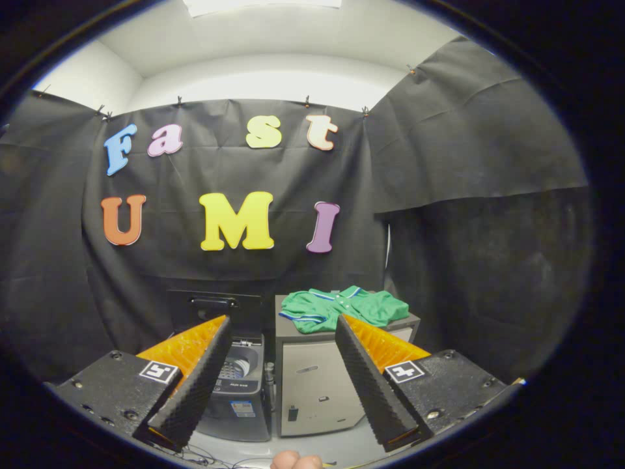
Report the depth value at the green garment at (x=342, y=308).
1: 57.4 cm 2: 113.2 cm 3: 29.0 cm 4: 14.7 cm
1
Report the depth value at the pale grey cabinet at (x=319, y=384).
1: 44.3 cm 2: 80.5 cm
1
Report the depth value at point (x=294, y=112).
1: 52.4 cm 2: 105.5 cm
2
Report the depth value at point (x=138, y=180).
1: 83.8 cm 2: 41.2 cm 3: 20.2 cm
1
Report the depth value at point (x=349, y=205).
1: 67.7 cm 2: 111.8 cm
2
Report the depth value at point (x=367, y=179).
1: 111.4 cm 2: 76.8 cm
1
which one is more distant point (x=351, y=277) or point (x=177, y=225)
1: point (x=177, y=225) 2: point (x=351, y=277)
2
